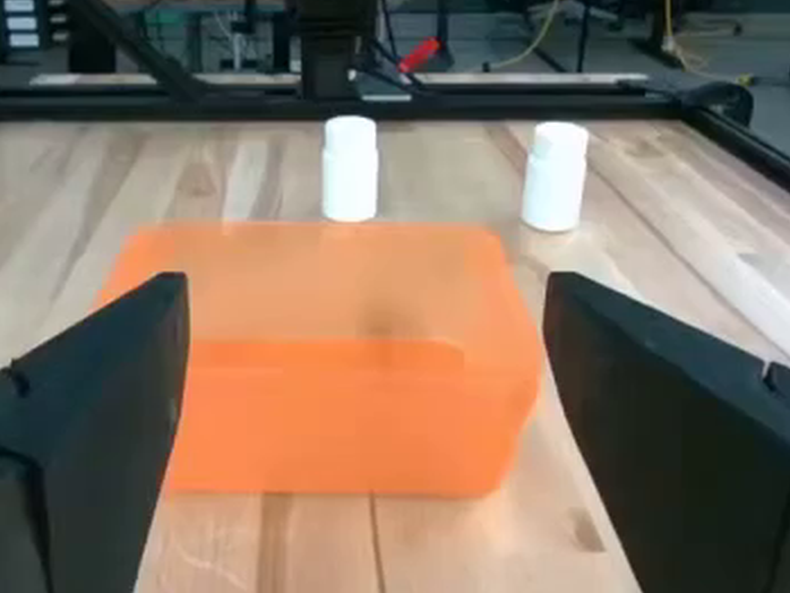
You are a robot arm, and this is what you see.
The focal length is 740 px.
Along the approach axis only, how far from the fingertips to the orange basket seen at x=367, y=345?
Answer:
around 24.9 cm
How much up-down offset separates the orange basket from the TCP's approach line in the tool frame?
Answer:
16.3 cm down
